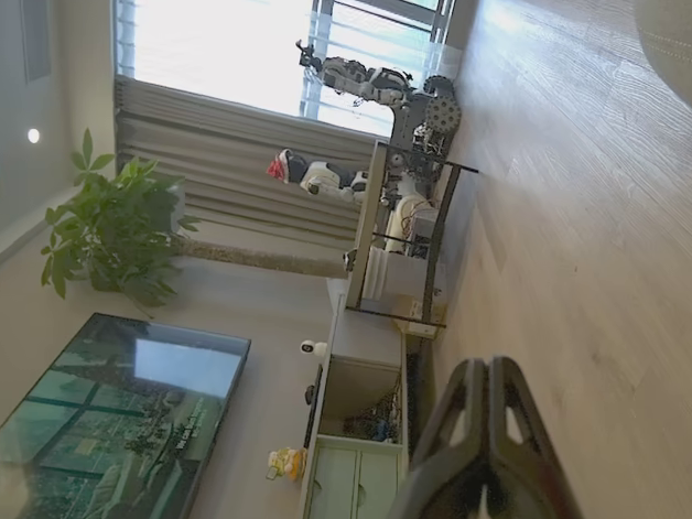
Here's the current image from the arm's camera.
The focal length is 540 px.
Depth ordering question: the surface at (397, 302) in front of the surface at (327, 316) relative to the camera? yep
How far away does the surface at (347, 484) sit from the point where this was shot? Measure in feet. 6.1
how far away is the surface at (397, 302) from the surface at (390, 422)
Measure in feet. 1.8
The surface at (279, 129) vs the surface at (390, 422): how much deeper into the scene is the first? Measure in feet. 5.3
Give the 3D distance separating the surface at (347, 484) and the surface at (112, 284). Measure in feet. 6.9
